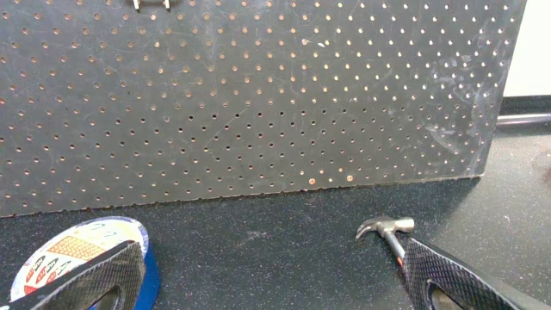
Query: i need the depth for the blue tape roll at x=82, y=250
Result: 235mm
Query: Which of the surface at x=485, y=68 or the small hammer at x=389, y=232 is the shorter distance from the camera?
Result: the small hammer at x=389, y=232
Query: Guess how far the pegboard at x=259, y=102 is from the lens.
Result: 317mm
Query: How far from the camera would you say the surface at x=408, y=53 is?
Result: 327mm
